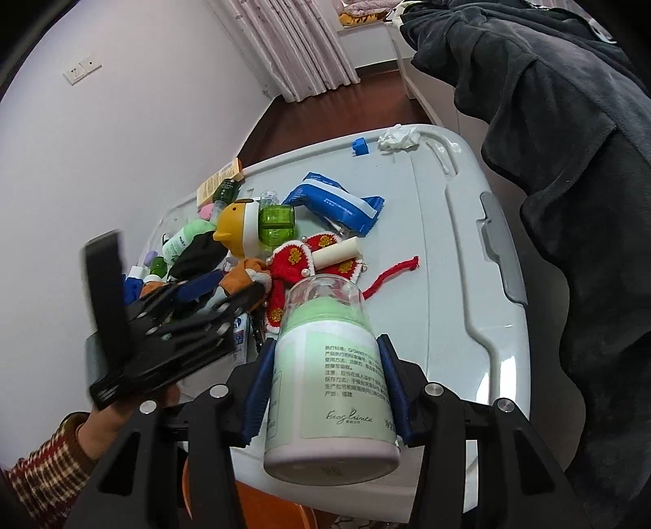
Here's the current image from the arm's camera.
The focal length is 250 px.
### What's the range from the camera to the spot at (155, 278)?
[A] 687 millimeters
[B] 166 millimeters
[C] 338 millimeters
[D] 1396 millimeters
[C] 338 millimeters

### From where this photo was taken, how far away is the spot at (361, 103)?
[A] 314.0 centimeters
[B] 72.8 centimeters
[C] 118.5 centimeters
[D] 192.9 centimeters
[C] 118.5 centimeters

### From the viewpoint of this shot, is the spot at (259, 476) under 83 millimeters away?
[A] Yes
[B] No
[B] No

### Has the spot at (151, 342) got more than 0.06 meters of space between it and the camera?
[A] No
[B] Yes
[B] Yes

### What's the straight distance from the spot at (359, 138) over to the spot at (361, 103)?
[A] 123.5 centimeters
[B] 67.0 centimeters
[A] 123.5 centimeters

